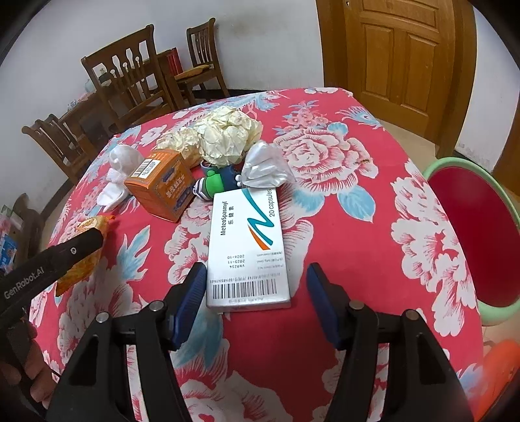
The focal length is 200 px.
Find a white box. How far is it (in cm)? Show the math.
Location: (246, 258)
Edge pixels: (208, 252), (283, 246)
Apparent span = √((283 − 208)² + (252 − 246)²) = 75 px
Actual span ≈ 4.8 cm
Distance = focal length × actual span / apparent span = 200 × 4.8 / 75 = 12.8 cm
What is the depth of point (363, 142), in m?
0.202
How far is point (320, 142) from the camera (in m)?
0.212
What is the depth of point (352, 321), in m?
0.066
